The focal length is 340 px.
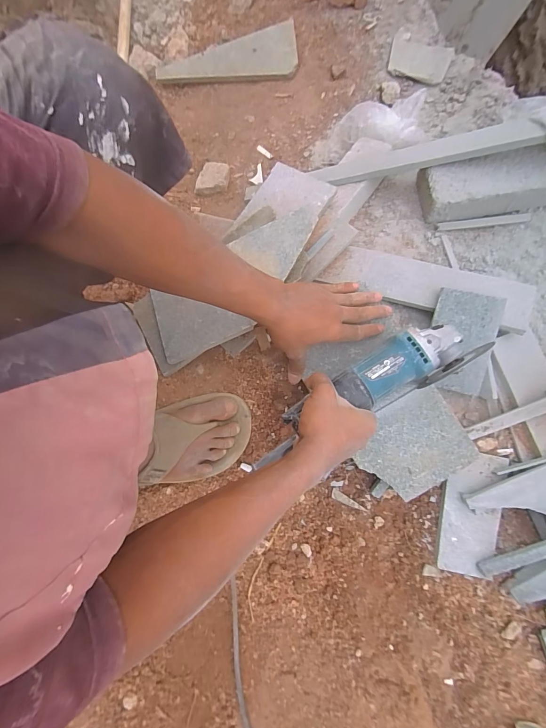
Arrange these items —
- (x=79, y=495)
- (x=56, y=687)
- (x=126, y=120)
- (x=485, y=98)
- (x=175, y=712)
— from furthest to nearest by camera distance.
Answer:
(x=485, y=98), (x=175, y=712), (x=126, y=120), (x=56, y=687), (x=79, y=495)

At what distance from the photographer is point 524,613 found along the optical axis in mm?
512

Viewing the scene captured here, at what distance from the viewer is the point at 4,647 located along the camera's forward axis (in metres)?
0.134

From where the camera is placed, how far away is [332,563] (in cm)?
51.7

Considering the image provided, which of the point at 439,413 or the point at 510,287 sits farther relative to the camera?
the point at 510,287

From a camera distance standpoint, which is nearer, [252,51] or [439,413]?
[439,413]

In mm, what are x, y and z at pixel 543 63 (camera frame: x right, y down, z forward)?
(901, -1000, 1142)

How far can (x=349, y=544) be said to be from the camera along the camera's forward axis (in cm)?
51.7

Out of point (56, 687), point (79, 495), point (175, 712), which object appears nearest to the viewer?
point (79, 495)

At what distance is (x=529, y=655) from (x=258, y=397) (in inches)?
21.67

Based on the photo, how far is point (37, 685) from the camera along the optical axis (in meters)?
0.199

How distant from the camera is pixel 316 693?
47.9 centimetres

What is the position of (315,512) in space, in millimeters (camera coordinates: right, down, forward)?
(66, 230, 533)

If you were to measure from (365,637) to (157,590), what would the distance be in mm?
396

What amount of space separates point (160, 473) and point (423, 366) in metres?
0.379

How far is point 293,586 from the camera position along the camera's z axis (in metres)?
0.511

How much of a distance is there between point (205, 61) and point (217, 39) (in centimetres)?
9.4

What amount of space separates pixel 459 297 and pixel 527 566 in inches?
15.53

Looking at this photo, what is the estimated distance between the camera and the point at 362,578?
0.519 meters

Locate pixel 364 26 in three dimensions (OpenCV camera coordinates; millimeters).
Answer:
(196, -725, 737)

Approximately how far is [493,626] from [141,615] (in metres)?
0.530

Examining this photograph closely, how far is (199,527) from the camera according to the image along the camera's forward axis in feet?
0.965

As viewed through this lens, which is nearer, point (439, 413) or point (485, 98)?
point (439, 413)
